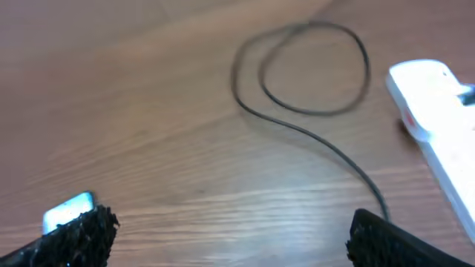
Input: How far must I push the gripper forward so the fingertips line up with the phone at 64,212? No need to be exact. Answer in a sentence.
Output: The forward offset of the phone at 64,212 from the gripper's fingertips along the gripper's axis is 19 centimeters.
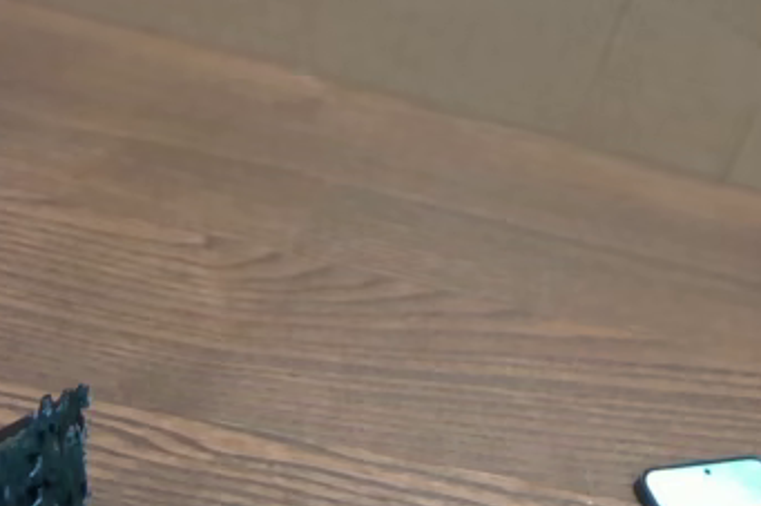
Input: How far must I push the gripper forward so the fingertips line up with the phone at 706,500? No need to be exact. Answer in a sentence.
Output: The forward offset of the phone at 706,500 from the gripper's fingertips along the gripper's axis is 16 centimeters.
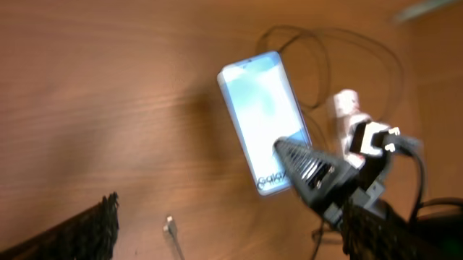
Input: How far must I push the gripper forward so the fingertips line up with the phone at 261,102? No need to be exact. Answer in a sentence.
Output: The forward offset of the phone at 261,102 from the gripper's fingertips along the gripper's axis is 19 centimeters.
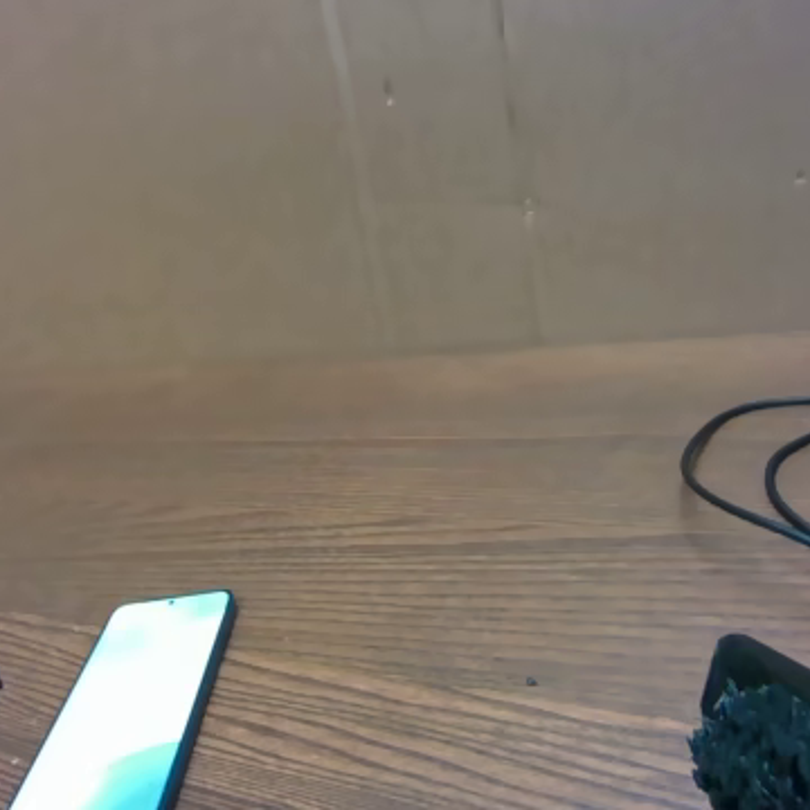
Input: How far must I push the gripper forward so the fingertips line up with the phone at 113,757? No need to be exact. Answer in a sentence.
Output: The forward offset of the phone at 113,757 from the gripper's fingertips along the gripper's axis is 15 centimeters.
